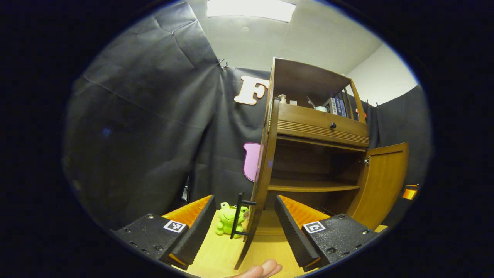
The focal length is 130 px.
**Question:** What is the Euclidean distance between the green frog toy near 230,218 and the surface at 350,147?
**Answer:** Just about 66.7 centimeters.

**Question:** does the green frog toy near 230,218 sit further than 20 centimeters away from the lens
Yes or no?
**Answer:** Yes

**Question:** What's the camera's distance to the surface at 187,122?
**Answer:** It's about 57.6 centimeters away.

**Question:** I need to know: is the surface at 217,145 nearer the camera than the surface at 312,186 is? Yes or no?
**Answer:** No

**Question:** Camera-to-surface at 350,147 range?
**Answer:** 42.8 centimeters.

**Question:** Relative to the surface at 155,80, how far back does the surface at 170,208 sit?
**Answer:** Just about 12.0 centimeters.

